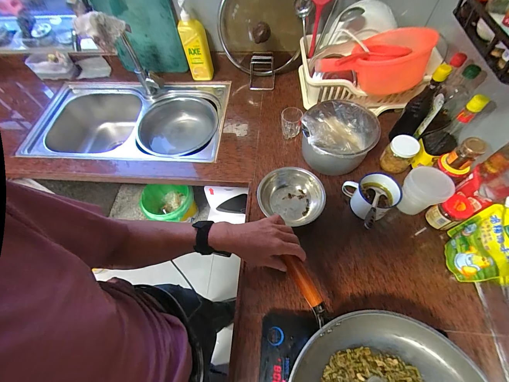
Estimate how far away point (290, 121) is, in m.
0.798
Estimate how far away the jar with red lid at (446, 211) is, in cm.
63.0
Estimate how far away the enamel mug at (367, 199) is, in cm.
67.6
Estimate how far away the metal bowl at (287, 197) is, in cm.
70.9
